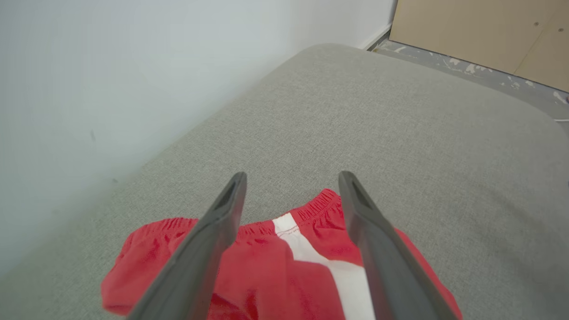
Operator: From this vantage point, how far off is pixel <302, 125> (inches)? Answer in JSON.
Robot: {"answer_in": 12.6}
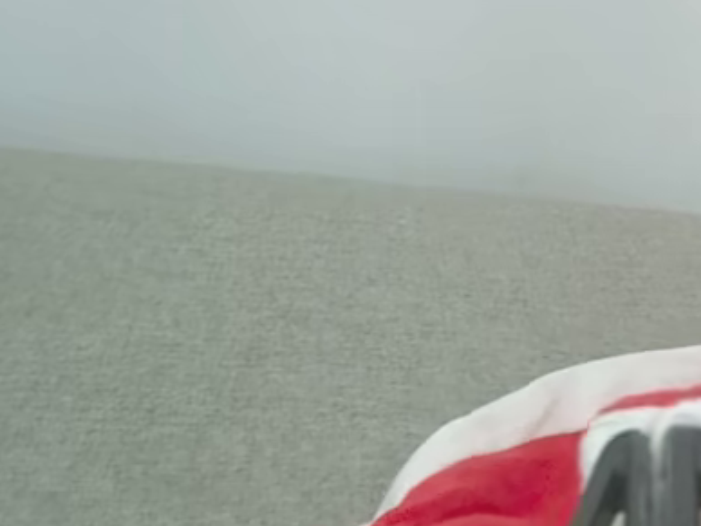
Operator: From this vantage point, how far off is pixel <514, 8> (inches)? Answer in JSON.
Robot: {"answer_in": 19.0}
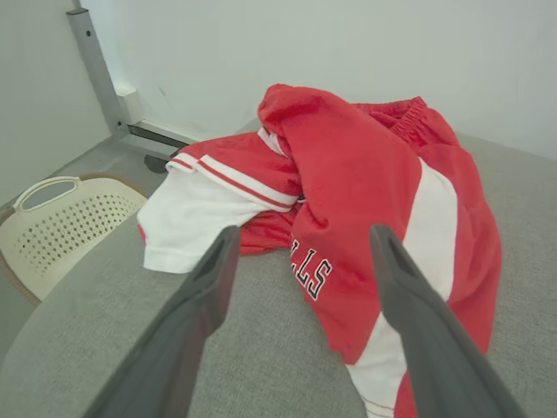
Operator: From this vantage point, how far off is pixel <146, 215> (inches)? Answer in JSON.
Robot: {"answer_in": 10.1}
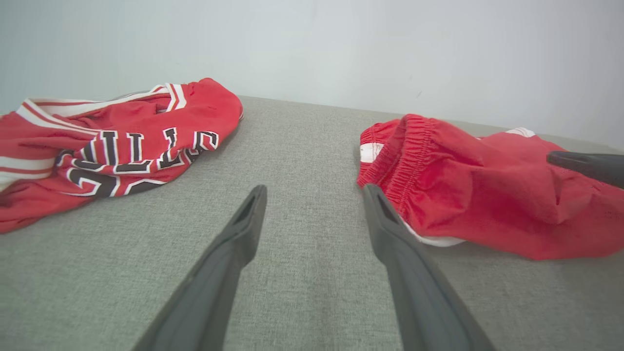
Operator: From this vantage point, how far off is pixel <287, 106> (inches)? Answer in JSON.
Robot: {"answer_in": 15.4}
